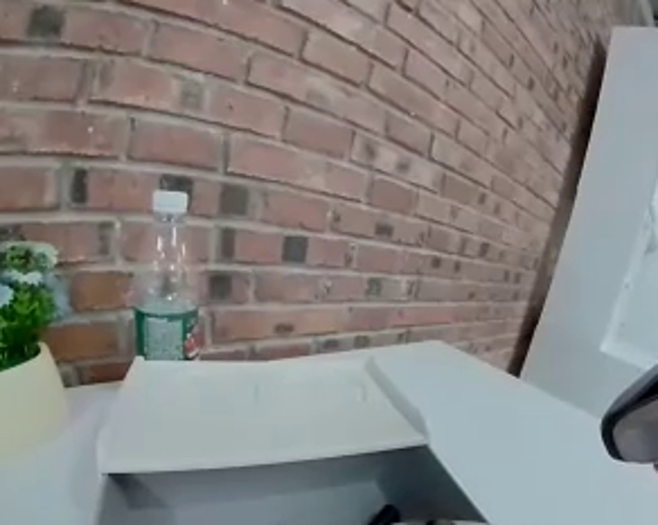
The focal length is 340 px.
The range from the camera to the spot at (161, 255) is 33.2cm.
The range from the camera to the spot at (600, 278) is 87.7cm.
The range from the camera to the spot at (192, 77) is 41.9cm.
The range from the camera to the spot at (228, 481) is 22.1cm.
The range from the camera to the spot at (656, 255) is 133.5cm.
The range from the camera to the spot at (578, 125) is 101.2cm.
